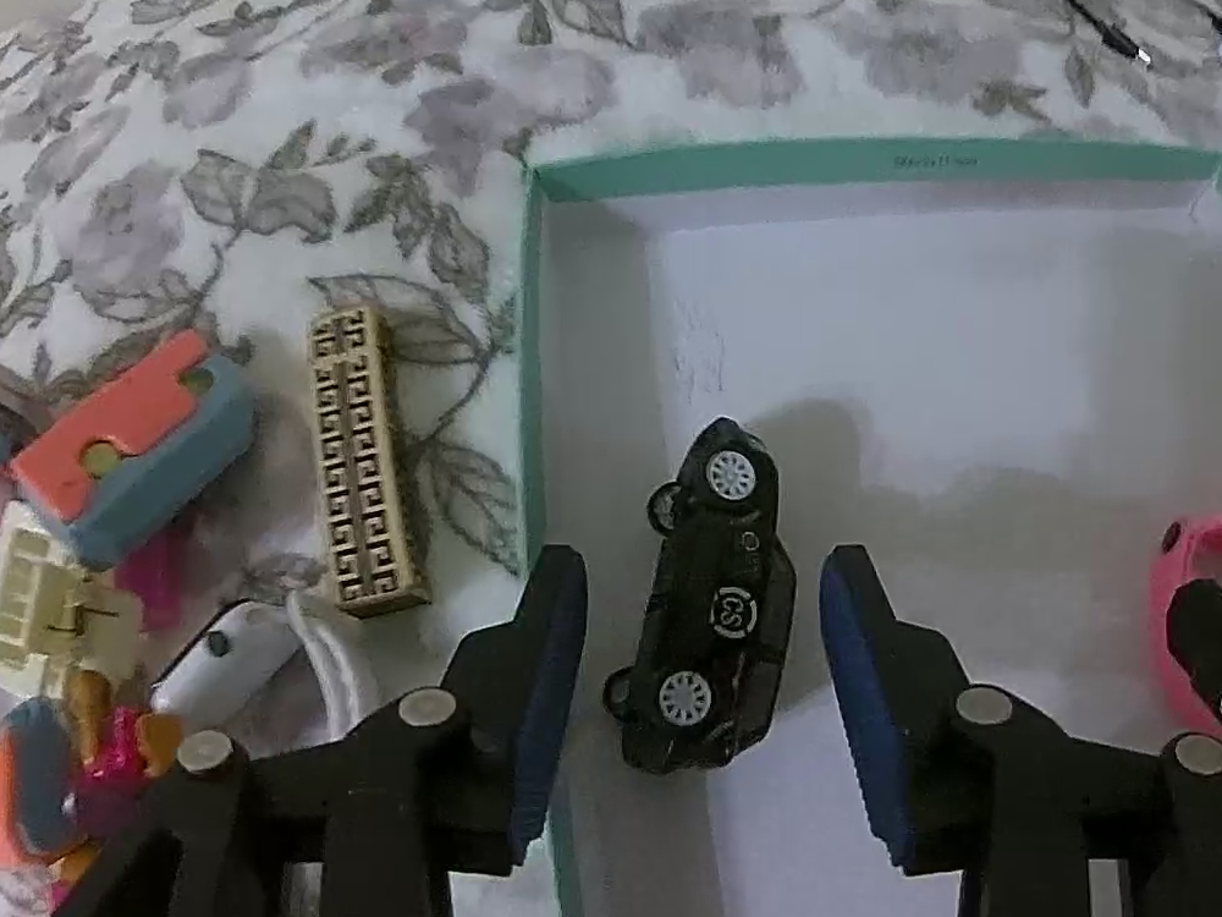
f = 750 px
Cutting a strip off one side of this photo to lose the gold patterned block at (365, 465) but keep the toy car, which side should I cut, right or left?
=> left
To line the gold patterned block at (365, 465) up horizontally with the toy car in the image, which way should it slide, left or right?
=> right
